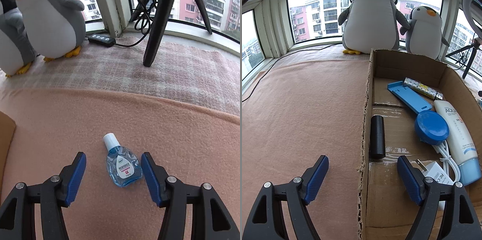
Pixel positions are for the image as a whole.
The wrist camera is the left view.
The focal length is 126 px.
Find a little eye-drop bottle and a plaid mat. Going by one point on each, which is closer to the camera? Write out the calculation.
Little eye-drop bottle: pixel (123, 167), depth ≈ 10.9 cm
Plaid mat: pixel (174, 70), depth ≈ 16.3 cm
Depths: 10.9 < 16.3
Answer: little eye-drop bottle
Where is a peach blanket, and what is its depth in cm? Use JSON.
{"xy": [174, 143], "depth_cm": 12.4}
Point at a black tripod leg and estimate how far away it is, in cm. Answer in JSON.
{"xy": [155, 32], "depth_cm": 13.0}
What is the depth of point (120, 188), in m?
0.118
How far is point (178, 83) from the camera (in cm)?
15.3
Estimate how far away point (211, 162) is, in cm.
10.4
